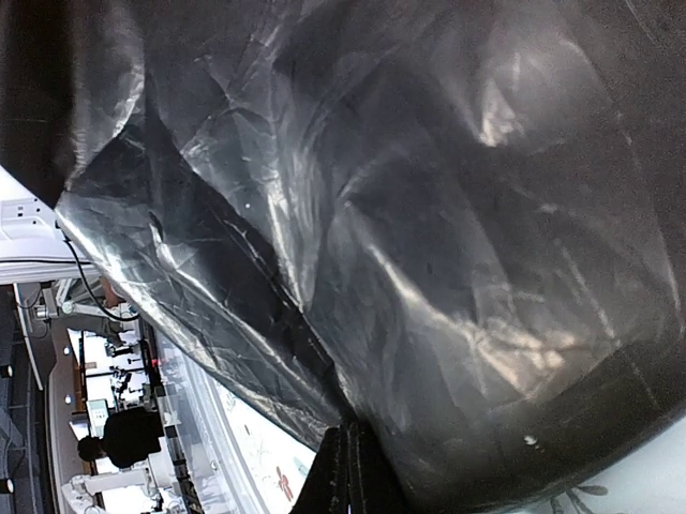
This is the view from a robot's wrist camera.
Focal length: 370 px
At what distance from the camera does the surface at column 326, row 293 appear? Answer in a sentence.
The photo places the surface at column 326, row 293 at a depth of 0.091 m.

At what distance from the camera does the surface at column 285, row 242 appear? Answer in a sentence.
The photo places the surface at column 285, row 242 at a depth of 0.097 m.

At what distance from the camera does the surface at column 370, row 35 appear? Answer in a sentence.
The photo places the surface at column 370, row 35 at a depth of 0.065 m.

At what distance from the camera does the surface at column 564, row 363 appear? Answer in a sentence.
The photo places the surface at column 564, row 363 at a depth of 0.046 m.

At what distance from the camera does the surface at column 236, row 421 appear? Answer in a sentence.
The photo places the surface at column 236, row 421 at a depth of 0.206 m.

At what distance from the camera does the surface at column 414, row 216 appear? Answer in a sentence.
The photo places the surface at column 414, row 216 at a depth of 0.066 m.

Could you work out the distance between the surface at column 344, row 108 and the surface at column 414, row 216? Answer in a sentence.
The estimated distance from the surface at column 414, row 216 to the surface at column 344, row 108 is 0.029 m.

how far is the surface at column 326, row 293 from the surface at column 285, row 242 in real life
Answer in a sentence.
Measured point to point, the surface at column 285, row 242 and the surface at column 326, row 293 are 0.018 m apart.

